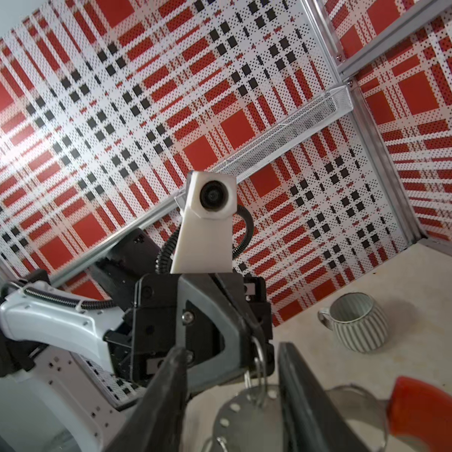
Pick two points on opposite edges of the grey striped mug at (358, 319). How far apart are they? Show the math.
Real span ≈ 9.6 cm
Edge pixels: (338, 340), (375, 303)
Span in pixels = √((375 − 338)² + (340 − 303)²) = 52 px
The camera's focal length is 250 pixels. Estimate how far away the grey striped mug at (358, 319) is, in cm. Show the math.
Depth = focal length × real span ÷ span in pixels = 250 × 9.6 ÷ 52 = 46.2 cm
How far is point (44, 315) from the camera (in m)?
0.319
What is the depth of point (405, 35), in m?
0.410
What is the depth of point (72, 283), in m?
0.723
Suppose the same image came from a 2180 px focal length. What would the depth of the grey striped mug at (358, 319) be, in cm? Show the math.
Depth = focal length × real span ÷ span in pixels = 2180 × 9.6 ÷ 52 = 402.5 cm
